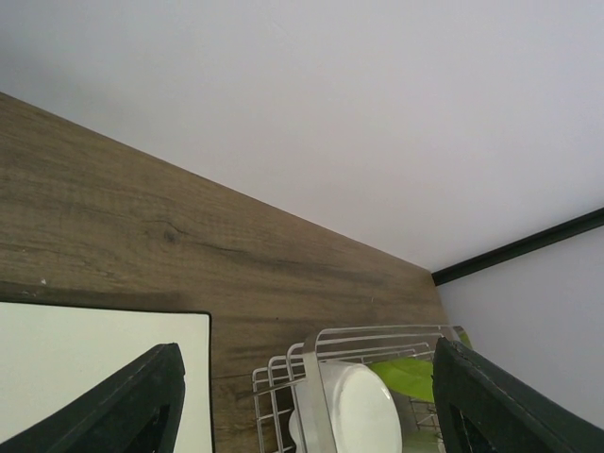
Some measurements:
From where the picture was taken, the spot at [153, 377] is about 0.08 m away.
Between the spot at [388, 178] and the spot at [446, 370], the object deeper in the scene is the spot at [388, 178].
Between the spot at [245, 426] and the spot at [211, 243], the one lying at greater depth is the spot at [211, 243].
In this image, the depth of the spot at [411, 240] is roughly 0.74 m.
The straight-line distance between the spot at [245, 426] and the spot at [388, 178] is 0.35 m.
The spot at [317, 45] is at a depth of 0.31 m.
